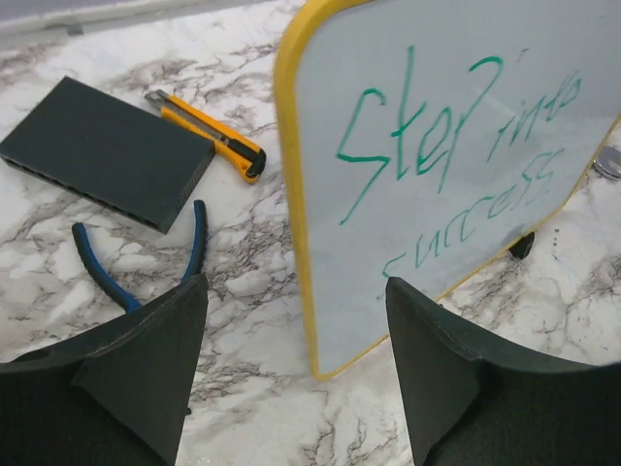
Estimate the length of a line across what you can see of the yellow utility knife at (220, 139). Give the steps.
Physical span: about 14.4 cm
Opposite edges: (155, 90), (262, 171)
Apparent span = sqrt((262 - 155)^2 + (171 - 90)^2) = 134 px
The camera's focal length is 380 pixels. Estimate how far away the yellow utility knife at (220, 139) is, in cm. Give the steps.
Distance = focal length * physical span / apparent span = 380 * 14.4 / 134 = 40.8 cm
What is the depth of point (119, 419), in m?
0.080
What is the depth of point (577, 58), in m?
0.216
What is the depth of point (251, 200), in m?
0.380
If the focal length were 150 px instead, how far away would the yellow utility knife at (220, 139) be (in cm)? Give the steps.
Distance = focal length * physical span / apparent span = 150 * 14.4 / 134 = 16.1 cm
